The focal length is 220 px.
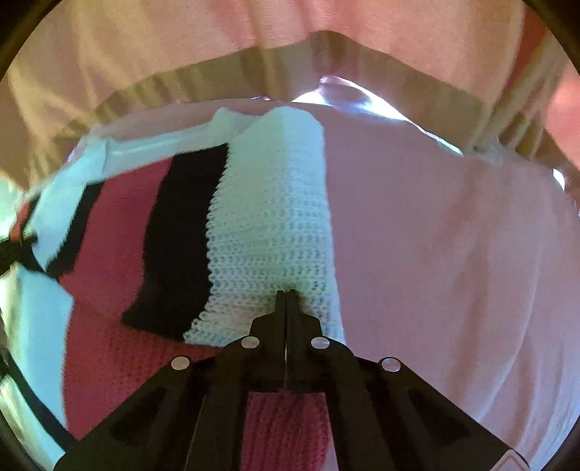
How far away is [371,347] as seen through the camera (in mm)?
121

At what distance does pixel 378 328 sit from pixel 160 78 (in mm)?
456

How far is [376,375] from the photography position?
0.063 meters

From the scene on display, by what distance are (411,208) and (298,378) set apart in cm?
15.8

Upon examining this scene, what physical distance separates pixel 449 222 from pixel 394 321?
0.335 feet

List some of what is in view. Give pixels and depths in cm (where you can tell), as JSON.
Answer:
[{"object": "striped sock", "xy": [272, 217]}, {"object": "pink cloth", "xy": [452, 253], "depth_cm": 14.6}]

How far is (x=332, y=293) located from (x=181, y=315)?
87mm

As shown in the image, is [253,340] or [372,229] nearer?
[253,340]

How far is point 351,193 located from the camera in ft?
0.552

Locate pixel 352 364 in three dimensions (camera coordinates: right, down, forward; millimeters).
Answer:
(20, 39, 63)

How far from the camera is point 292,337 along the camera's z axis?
7.9cm

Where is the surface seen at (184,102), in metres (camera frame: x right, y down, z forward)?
(-0.147, -0.199, 0.240)

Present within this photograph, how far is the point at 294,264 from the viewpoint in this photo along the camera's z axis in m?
0.109

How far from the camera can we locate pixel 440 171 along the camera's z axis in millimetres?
180

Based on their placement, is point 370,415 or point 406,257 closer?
point 370,415

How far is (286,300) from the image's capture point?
102 mm

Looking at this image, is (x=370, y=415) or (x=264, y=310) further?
(x=264, y=310)

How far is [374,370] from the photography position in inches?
2.55
